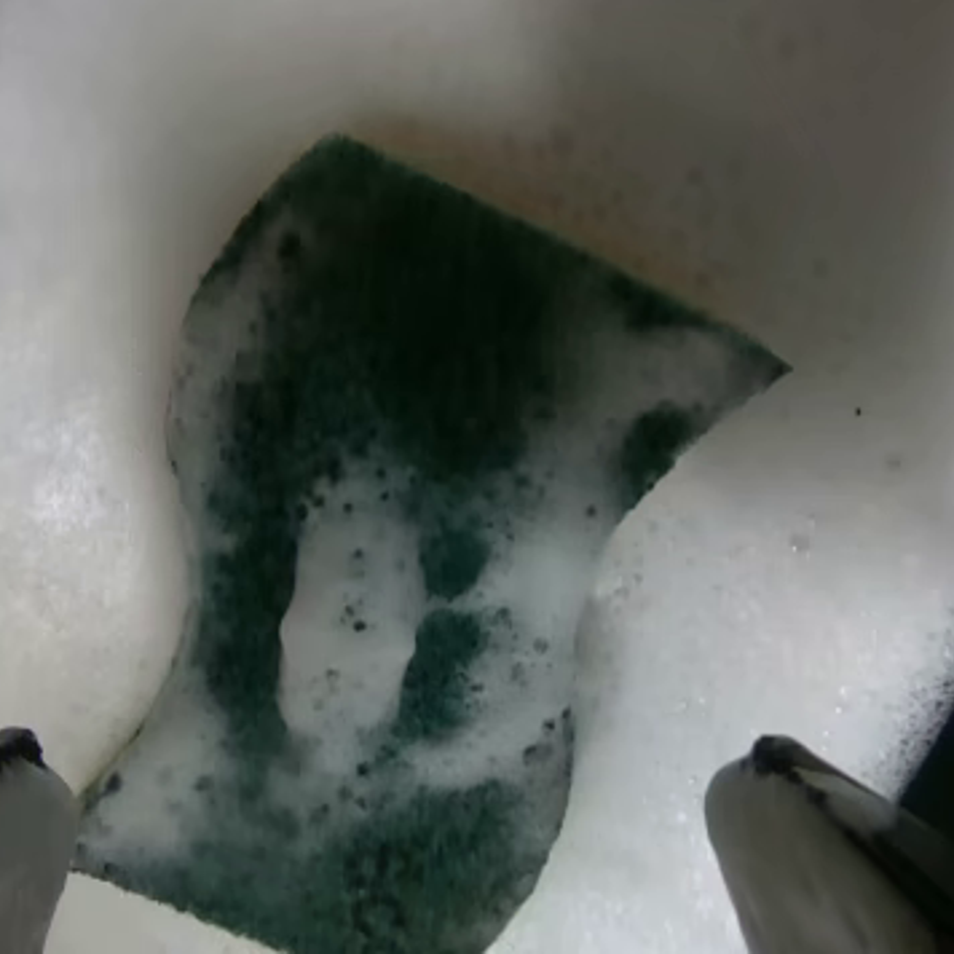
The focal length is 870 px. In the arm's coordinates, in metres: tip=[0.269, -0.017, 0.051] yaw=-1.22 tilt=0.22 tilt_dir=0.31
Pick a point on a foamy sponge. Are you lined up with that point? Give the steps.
Foamy sponge: at (387, 606)
Going straight down, the gripper lands at: (383, 681)
Error right in the image: about 0.001 m
Error up in the image: about 0.010 m
Image right, in the arm's axes = (cos(yaw), sin(yaw)) = (cos(-1.22), sin(-1.22)) = (0.344, -0.939)
Image up, in the arm's axes = (-sin(yaw), cos(yaw)) = (0.939, 0.344)
Move = error right * image right + error up * image up = 0.001 * (0.344, -0.939) + 0.010 * (0.939, 0.344) = (0.010, 0.003) m
Goal = tip + move = (0.269, -0.017) + (0.010, 0.003) = (0.279, -0.014) m
Distance to move = sqrt(0.010^2 + 0.003^2) = 0.010 m
Lined up (within 0.02 m)? 0.010 < 0.02, so yes
